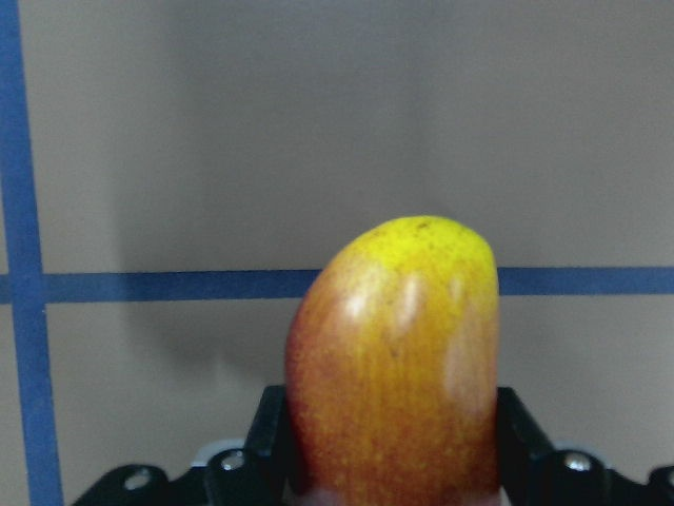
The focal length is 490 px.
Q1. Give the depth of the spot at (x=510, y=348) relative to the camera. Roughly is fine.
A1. approximately 0.20 meters

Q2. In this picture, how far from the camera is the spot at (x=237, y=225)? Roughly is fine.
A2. approximately 0.18 meters

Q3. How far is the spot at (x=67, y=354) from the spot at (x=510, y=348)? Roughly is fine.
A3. approximately 0.17 meters

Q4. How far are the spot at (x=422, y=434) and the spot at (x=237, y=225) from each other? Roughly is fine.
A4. approximately 0.10 meters

